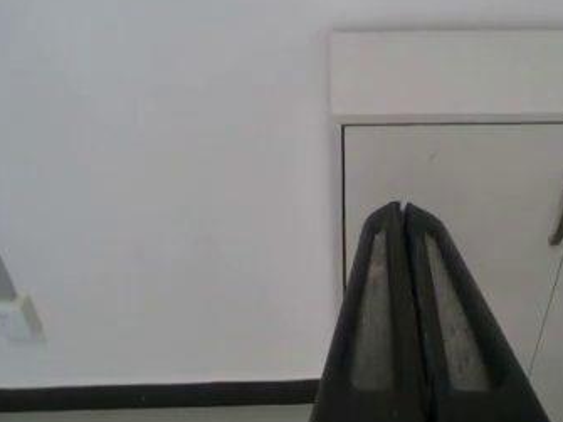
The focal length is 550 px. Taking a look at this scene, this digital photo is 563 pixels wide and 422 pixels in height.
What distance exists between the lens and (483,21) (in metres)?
0.780

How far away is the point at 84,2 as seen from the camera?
0.820 m

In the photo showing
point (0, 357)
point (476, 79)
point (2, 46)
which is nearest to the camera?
point (476, 79)

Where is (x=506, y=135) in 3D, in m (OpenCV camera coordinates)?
(0.230, -0.077, 0.539)

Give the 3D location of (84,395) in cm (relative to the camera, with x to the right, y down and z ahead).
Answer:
(-43.0, 41.3, 126.6)

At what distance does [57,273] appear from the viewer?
1.090 metres

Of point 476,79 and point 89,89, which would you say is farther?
point 89,89

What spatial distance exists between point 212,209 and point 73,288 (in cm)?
33.8

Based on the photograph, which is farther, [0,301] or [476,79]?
[0,301]

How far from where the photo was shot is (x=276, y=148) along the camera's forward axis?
3.004ft

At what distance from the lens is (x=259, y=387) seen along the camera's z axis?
1.230m

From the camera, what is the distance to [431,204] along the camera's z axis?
585 mm

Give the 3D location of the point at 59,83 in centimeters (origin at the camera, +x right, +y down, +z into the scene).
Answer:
(-32.4, -18.8, 88.5)

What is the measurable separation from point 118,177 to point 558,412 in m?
0.807

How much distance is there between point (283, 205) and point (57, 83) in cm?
39.0

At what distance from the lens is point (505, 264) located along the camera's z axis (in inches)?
24.79

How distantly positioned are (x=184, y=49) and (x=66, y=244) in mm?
437

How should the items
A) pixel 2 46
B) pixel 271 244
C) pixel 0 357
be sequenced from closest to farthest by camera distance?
1. pixel 2 46
2. pixel 271 244
3. pixel 0 357

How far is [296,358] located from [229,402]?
0.667ft

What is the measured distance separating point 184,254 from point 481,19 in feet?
2.117

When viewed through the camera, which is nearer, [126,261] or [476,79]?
[476,79]

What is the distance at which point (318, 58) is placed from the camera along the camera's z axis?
83.0 centimetres

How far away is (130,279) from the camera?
1087 mm
